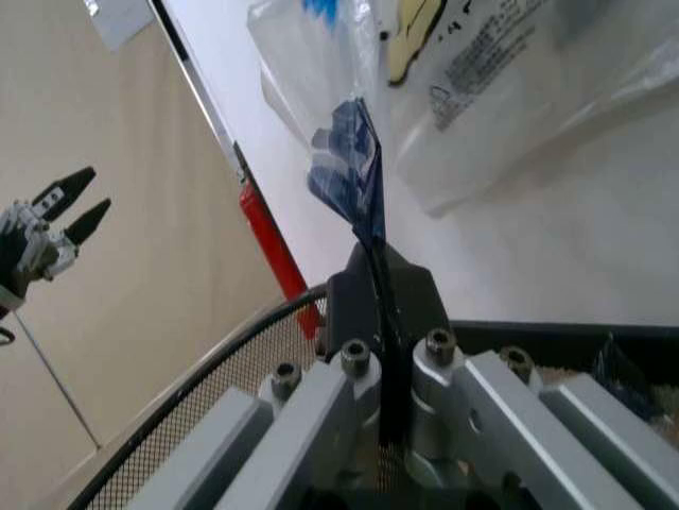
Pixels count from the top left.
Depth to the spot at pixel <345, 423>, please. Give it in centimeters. 7.9 centimetres
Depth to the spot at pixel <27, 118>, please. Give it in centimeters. 183.5 centimetres
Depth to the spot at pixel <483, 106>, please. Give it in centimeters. 35.5 centimetres
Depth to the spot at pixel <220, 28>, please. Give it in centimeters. 77.0 centimetres
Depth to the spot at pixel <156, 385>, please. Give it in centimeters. 207.9 centimetres
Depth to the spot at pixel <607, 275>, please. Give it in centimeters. 34.1 centimetres
